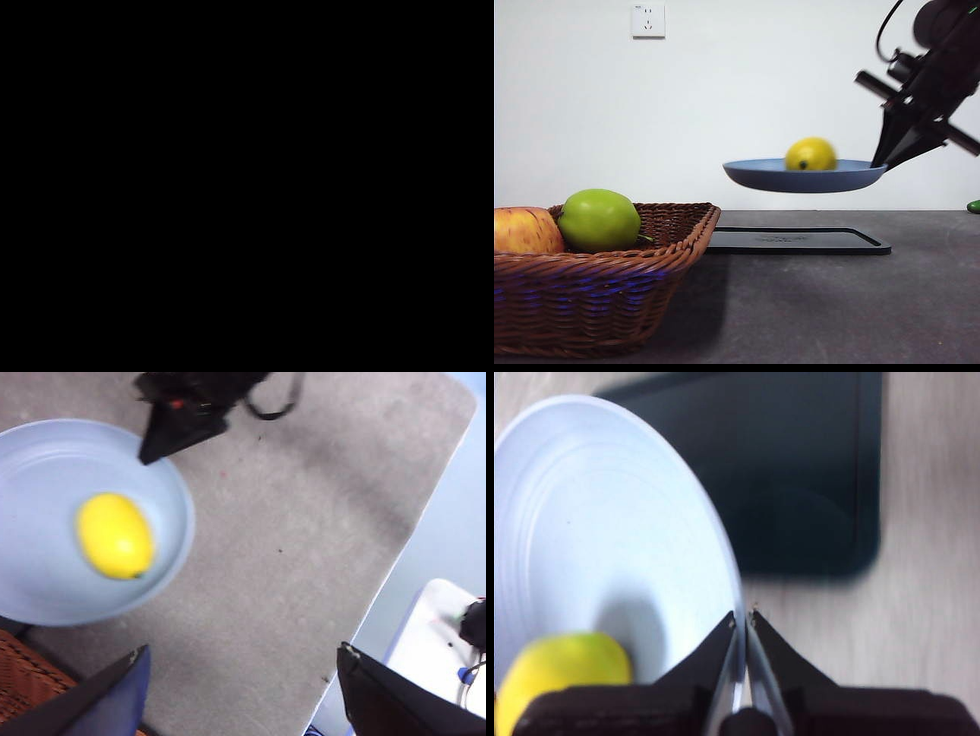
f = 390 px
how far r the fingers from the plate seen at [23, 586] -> 33.9 centimetres.
